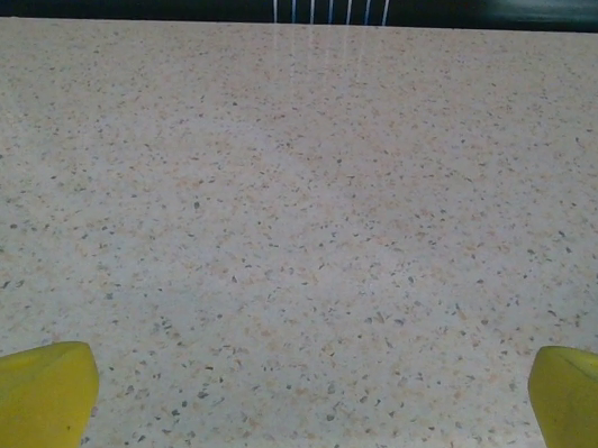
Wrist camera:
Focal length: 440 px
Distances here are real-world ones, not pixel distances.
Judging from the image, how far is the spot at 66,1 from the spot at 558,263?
48.5 centimetres

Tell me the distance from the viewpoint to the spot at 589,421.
7.5 centimetres

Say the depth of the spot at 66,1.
42.8 centimetres

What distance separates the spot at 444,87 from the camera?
35.2 centimetres

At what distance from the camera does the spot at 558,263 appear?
23.5 centimetres

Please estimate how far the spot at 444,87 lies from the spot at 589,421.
32.1 centimetres

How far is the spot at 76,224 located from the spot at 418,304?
18.9 centimetres

